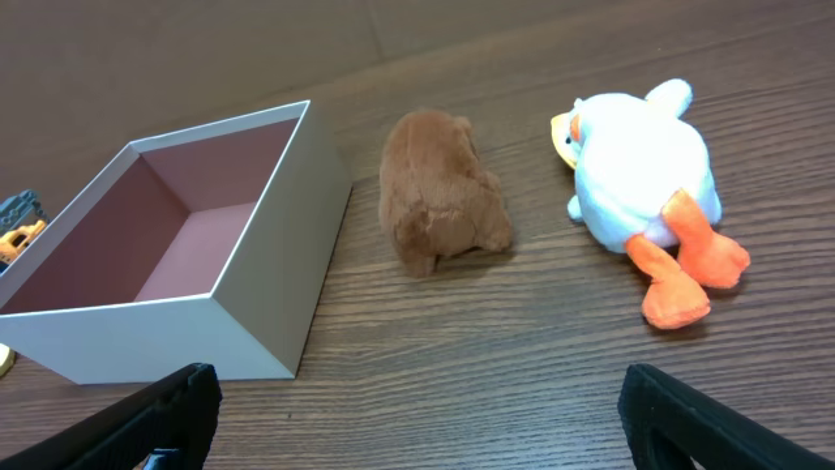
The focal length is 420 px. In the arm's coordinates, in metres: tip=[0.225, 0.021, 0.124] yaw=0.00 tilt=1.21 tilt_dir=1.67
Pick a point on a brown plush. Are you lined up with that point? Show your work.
Brown plush: at (441, 193)
Where the gripper would land if lowered straight down: below the image
Error right in the image: about -0.004 m
Error up in the image: about 0.155 m
Image right, in the arm's axes = (cos(yaw), sin(yaw)) = (cos(0.00), sin(0.00)) = (1.000, 0.000)
Image up, in the arm's axes = (-sin(yaw), cos(yaw)) = (0.000, 1.000)
Move = error right * image right + error up * image up = -0.004 * (1.000, 0.000) + 0.155 * (0.000, 1.000) = (-0.004, 0.155) m
Goal = tip + move = (0.225, 0.021) + (-0.004, 0.155) = (0.221, 0.176) m
Length of the move = sqrt((-0.004)^2 + 0.155^2) = 0.155 m
Lined up (within 0.02 m)? 0.155 >= 0.02, so no
